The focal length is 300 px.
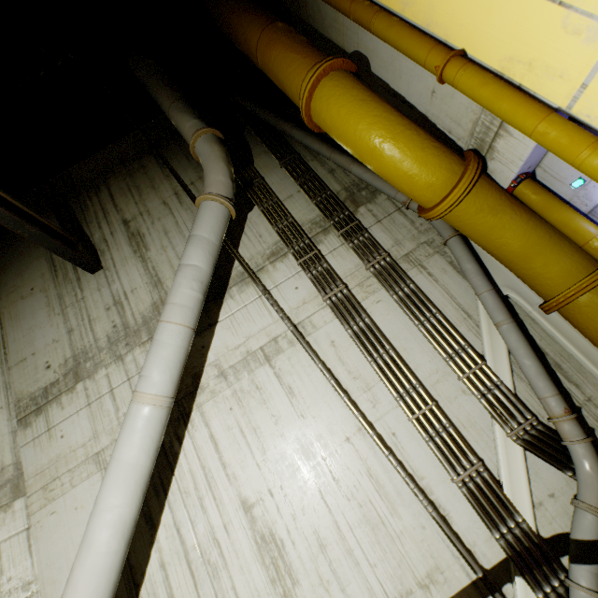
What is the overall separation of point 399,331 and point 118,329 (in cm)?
503

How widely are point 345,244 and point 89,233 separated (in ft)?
18.5

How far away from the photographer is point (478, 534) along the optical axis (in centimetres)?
361

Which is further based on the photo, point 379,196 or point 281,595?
point 379,196

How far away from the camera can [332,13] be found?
4.96 m

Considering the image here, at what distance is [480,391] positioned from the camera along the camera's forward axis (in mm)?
4094

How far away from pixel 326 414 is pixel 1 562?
16.6 feet

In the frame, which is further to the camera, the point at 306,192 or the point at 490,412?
the point at 306,192

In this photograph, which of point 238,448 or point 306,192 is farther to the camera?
point 306,192

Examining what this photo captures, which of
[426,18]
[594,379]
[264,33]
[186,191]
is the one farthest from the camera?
[186,191]

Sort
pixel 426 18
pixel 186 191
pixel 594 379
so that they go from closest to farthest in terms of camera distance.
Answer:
pixel 426 18, pixel 594 379, pixel 186 191

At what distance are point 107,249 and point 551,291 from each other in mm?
7806

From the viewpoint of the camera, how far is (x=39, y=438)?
5047 mm

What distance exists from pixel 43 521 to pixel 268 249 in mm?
5548

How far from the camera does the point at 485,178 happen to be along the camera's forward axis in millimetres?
3875

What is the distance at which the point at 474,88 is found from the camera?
10.2 ft

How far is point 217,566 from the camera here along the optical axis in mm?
3951

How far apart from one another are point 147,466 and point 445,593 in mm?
3776

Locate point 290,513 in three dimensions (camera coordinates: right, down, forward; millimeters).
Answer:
(-120, 2891, 4031)

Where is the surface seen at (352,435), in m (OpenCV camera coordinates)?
(0.76, 1.94, 4.25)

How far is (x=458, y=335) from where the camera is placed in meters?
4.36

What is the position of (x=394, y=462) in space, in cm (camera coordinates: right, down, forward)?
(125, 214, 392)

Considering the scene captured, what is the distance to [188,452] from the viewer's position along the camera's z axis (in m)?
4.55
